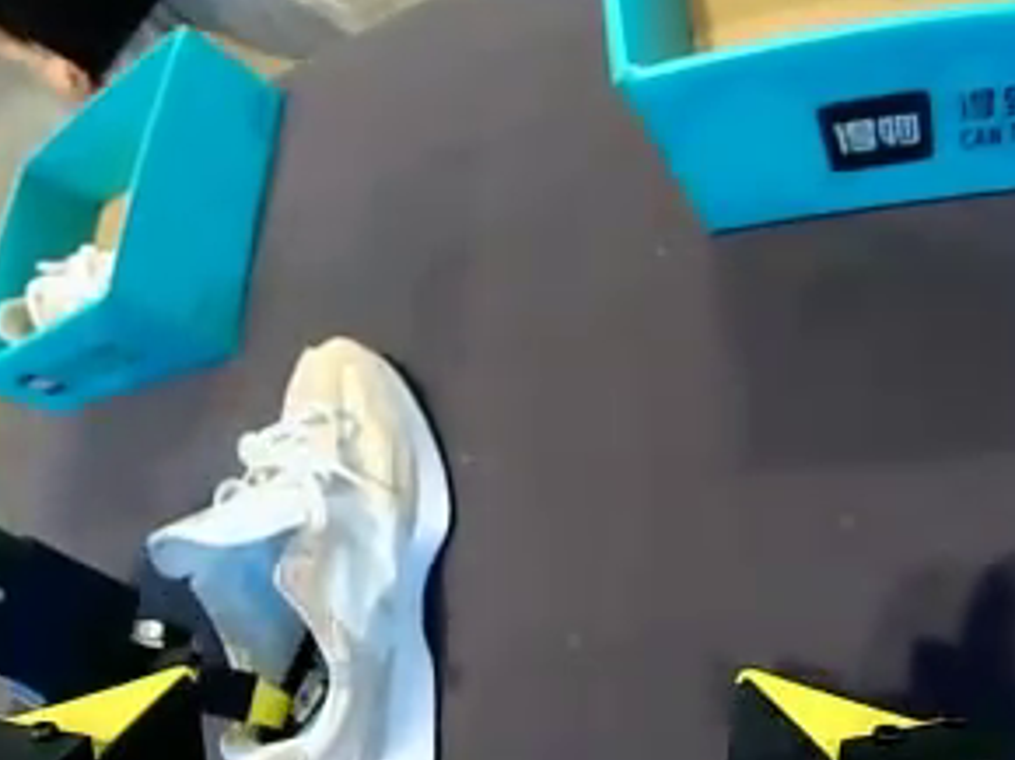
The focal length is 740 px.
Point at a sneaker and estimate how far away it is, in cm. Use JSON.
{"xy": [330, 527], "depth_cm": 39.0}
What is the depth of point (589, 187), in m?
0.460
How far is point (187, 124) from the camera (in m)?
0.591
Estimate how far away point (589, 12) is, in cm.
50.3
